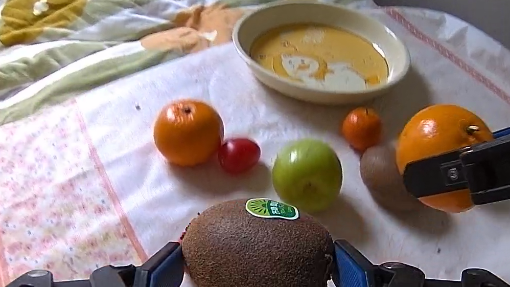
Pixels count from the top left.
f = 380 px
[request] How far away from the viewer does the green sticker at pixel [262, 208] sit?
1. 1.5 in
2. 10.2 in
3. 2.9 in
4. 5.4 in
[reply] 4. 5.4 in
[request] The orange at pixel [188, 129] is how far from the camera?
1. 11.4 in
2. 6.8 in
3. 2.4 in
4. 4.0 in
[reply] 1. 11.4 in
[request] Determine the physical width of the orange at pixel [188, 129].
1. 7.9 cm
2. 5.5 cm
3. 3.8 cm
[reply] 2. 5.5 cm
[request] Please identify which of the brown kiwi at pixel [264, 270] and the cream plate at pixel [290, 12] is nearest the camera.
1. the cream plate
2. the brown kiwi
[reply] 2. the brown kiwi
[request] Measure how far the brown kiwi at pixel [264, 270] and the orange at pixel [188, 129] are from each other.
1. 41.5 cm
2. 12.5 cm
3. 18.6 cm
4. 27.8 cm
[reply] 3. 18.6 cm
